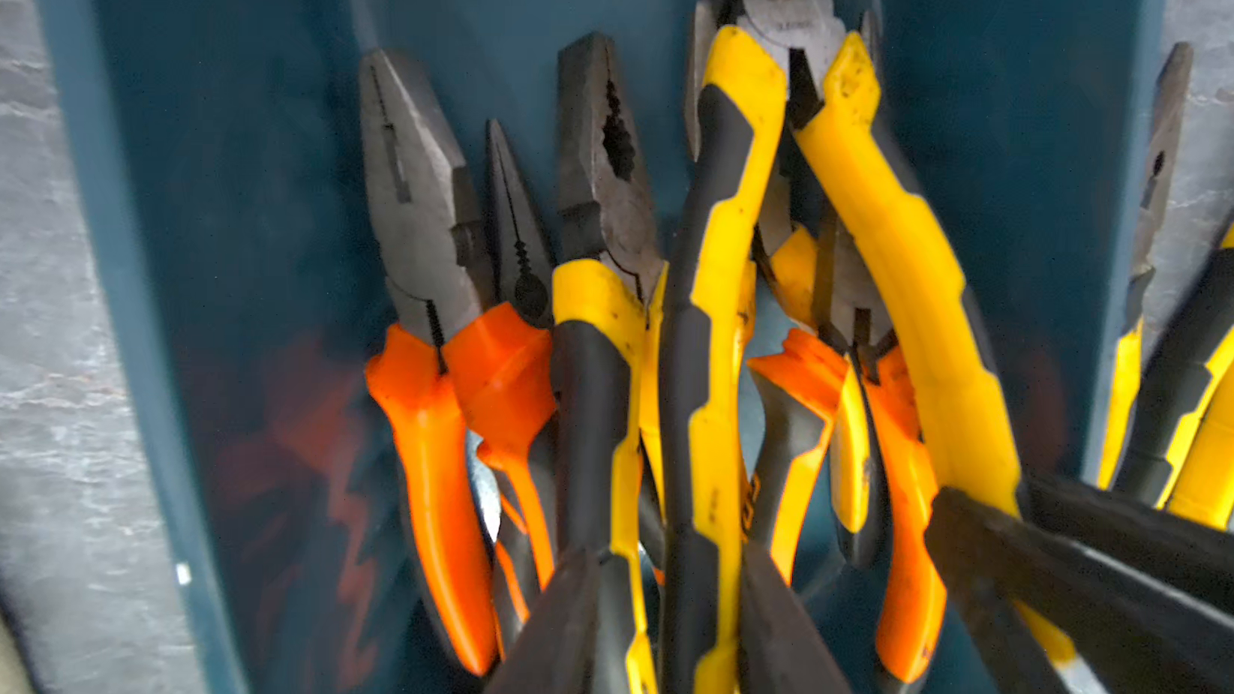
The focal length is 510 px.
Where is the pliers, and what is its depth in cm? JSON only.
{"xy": [459, 367], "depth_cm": 10.7}
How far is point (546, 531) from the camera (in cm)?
10.0
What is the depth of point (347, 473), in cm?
11.0
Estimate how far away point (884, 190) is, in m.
0.095
